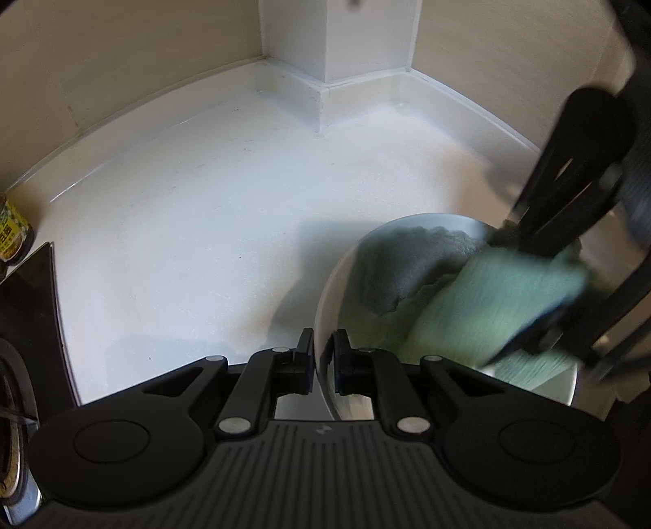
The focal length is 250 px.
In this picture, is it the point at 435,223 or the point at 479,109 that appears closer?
the point at 435,223

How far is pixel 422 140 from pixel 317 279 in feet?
0.805

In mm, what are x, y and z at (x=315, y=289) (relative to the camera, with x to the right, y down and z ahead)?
(-8, 11, 175)

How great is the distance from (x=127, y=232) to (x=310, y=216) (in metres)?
0.183

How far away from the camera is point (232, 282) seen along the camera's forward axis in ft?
0.570

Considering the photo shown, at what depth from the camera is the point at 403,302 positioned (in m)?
0.171

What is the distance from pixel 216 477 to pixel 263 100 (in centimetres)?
41.4

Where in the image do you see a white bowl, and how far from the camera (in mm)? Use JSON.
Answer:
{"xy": [407, 221], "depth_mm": 158}

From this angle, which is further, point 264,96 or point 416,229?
point 264,96

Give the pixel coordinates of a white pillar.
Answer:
(338, 41)

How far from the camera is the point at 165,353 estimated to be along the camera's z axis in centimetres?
14.5

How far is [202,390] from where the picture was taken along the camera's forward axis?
63 mm

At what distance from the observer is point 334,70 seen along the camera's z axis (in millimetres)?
239

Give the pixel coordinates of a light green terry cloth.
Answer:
(488, 309)

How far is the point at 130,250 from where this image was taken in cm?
18.1

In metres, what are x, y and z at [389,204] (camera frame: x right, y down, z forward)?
(0.057, -0.062, 0.220)

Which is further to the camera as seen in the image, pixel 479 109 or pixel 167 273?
pixel 479 109

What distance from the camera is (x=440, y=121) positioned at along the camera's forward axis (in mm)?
300

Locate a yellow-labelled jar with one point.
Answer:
[12, 236]

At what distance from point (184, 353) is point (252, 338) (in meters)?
0.052

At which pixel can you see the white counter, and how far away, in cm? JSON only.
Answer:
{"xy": [203, 224], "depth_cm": 19.8}

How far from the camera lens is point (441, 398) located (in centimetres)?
6.4
